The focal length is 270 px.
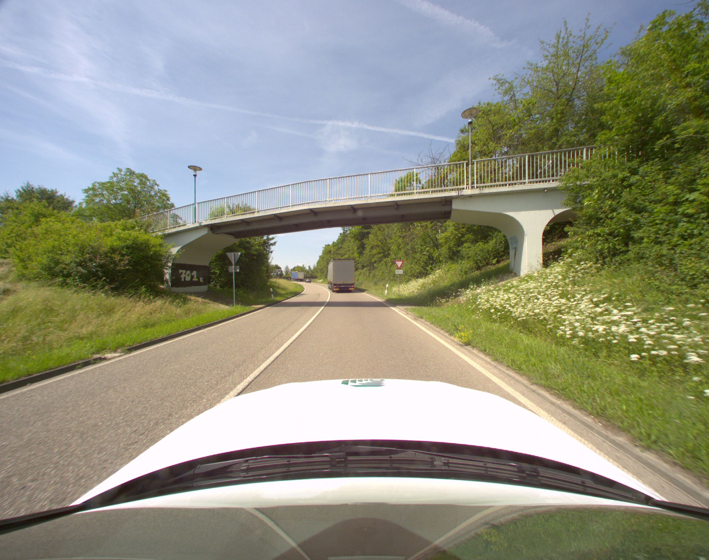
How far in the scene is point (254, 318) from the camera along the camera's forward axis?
1147 cm

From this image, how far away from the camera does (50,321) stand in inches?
299

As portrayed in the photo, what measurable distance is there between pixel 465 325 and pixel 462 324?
118 millimetres

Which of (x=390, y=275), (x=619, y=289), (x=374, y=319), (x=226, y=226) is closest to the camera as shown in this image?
(x=619, y=289)

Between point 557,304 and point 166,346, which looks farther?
point 166,346

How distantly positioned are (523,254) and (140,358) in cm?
1368

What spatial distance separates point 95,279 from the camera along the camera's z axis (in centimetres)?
1094

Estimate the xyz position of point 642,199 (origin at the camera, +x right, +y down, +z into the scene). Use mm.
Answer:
(7172, -1967, 6719)

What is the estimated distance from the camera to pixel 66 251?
11.2 m

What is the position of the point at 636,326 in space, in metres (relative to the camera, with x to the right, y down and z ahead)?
(4.54, 0.78, 4.35)

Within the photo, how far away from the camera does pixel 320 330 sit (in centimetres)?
806

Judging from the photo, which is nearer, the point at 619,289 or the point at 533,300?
the point at 619,289

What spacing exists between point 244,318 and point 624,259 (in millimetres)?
13144

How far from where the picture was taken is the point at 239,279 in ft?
74.7

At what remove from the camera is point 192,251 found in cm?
1802

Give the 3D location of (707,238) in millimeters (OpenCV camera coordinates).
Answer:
(6529, -743, 4972)

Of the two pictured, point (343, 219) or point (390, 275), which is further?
point (390, 275)

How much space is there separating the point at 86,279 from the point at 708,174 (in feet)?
61.6

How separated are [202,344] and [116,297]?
7.30 meters

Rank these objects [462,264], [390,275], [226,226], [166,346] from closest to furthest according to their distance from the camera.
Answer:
[166,346], [226,226], [462,264], [390,275]

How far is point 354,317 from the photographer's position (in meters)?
10.8

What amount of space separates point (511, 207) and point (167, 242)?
786 inches

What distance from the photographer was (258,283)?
2906 cm
